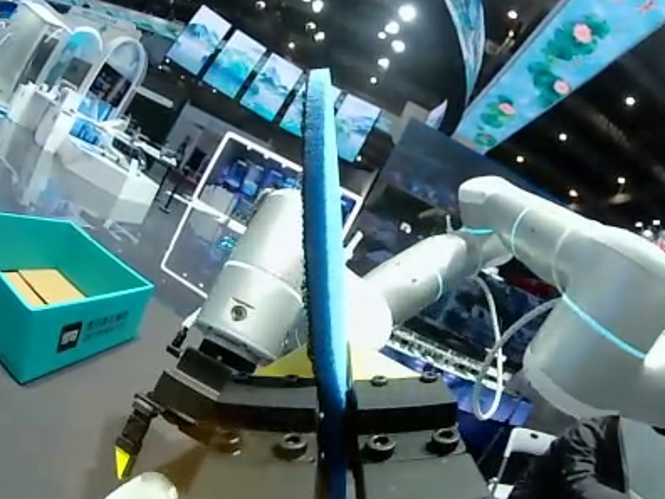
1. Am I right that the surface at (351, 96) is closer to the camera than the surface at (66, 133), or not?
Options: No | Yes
No
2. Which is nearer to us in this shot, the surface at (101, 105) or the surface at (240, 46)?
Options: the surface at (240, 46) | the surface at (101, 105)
the surface at (101, 105)
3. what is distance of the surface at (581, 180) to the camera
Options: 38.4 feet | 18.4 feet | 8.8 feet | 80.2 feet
18.4 feet
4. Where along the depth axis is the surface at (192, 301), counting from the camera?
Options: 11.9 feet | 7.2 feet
11.9 feet
